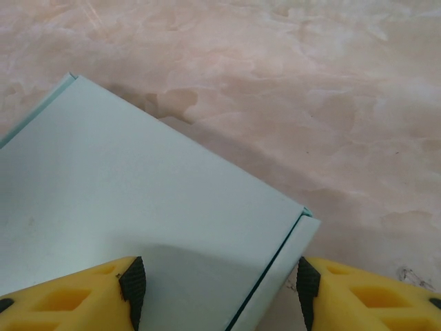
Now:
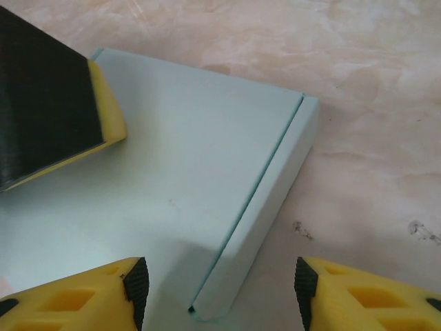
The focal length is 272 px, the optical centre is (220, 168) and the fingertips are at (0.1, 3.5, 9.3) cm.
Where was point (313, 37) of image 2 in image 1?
[284, 60]
